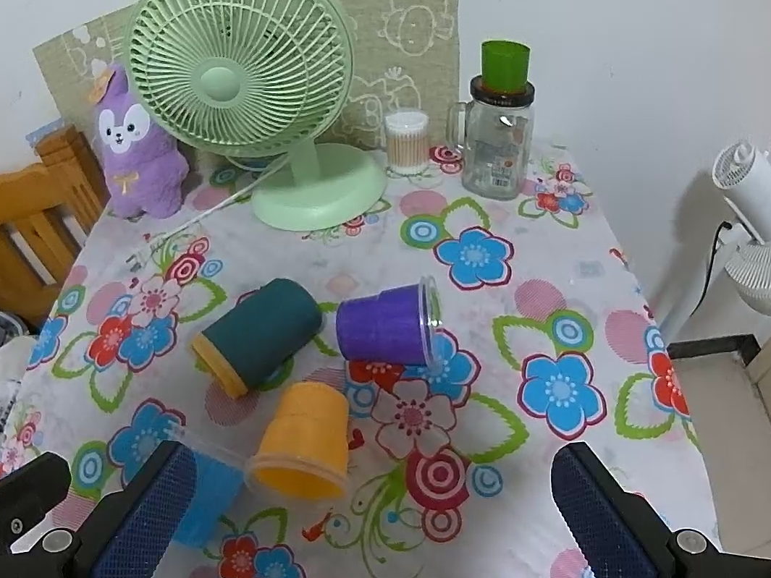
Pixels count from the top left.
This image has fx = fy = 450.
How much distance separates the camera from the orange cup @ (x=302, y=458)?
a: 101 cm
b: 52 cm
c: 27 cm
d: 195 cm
c
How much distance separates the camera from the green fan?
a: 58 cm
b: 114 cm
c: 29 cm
c
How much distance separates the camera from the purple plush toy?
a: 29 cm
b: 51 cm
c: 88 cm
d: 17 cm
b
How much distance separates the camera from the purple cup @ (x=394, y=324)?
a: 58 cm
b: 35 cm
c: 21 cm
b
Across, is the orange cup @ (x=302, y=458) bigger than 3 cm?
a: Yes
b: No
a
